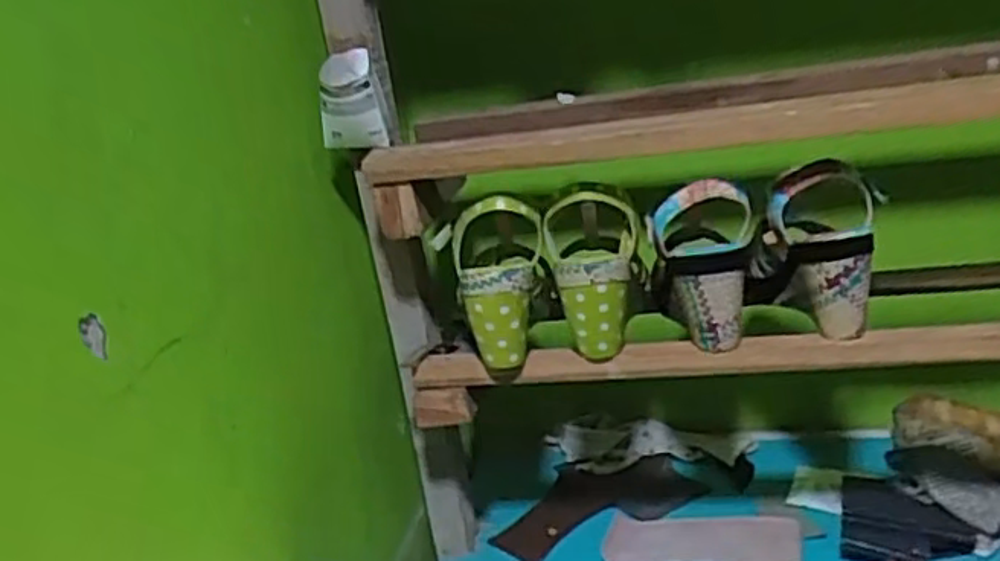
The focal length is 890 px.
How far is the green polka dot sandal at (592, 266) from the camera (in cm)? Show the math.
Edge pixels: (589, 190), (589, 361)
Actual size: about 14.5 cm
Apparent size = 361 - 190 = 171 px
Depth = focal length * actual size / apparent size = 890 * 14.5 / 171 = 75.5 cm
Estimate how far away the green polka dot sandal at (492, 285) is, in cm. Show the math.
Edge pixels: (496, 194), (496, 373)
Actual size: about 15.4 cm
Apparent size = 373 - 194 = 179 px
Depth = focal length * actual size / apparent size = 890 * 15.4 / 179 = 76.6 cm
